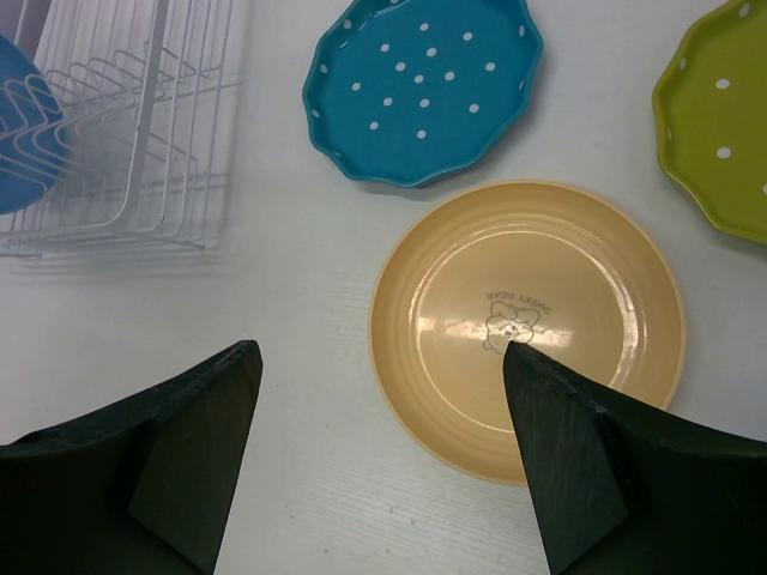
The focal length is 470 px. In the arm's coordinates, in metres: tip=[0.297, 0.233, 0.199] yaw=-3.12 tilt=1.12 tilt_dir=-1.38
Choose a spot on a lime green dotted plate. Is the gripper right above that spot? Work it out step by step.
Lime green dotted plate: pixel (710, 98)
Where the gripper would land: (481, 376)
Offset right in the picture ≈ 0.160 m
Offset up in the picture ≈ 0.174 m
Picture right, in the arm's axes = (cos(yaw), sin(yaw)) = (cos(-3.12), sin(-3.12)) = (-1.000, -0.022)
Picture up, in the arm's axes = (-sin(yaw), cos(yaw)) = (0.022, -1.000)
Move = offset right · picture right + offset up · picture up = 0.160 · (-1.000, -0.022) + 0.174 · (0.022, -1.000) = (-0.156, -0.178) m
Target = tip + move = (0.297, 0.233) + (-0.156, -0.178) = (0.141, 0.055) m
Length of the move = √((-0.156)² + (-0.178)²) = 0.237 m
Lined up (within 0.02 m)? 0.237 ≥ 0.02, so no
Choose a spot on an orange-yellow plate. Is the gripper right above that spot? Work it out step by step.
Orange-yellow plate: pixel (536, 264)
Where the gripper would land: (481, 376)
Offset right in the picture ≈ 0.042 m
Offset up in the picture ≈ 0.075 m
Picture right, in the arm's axes = (cos(yaw), sin(yaw)) = (cos(-3.12), sin(-3.12)) = (-1.000, -0.022)
Picture up, in the arm's axes = (-sin(yaw), cos(yaw)) = (0.022, -1.000)
Move = offset right · picture right + offset up · picture up = 0.042 · (-1.000, -0.022) + 0.075 · (0.022, -1.000) = (-0.040, -0.076) m
Target = tip + move = (0.297, 0.233) + (-0.040, -0.076) = (0.257, 0.157) m
Length of the move = √((-0.040)² + (-0.076)²) = 0.086 m
Lined up (within 0.02 m)? 0.086 ≥ 0.02, so no
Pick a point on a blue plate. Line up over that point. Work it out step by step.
Blue plate: pixel (416, 84)
Where the gripper would land: (481, 376)
Offset right in the picture ≈ -0.038 m
Offset up in the picture ≈ 0.236 m
Picture right, in the arm's axes = (cos(yaw), sin(yaw)) = (cos(-3.12), sin(-3.12)) = (-1.000, -0.022)
Picture up, in the arm's axes = (-sin(yaw), cos(yaw)) = (0.022, -1.000)
Move = offset right · picture right + offset up · picture up = -0.038 · (-1.000, -0.022) + 0.236 · (0.022, -1.000) = (0.043, -0.235) m
Target = tip + move = (0.297, 0.233) + (0.043, -0.235) = (0.340, -0.002) m
Length of the move = √(0.043² + (-0.235)²) = 0.239 m
Lined up before moving (within 0.02 m)? 0.239 ≥ 0.02, so no
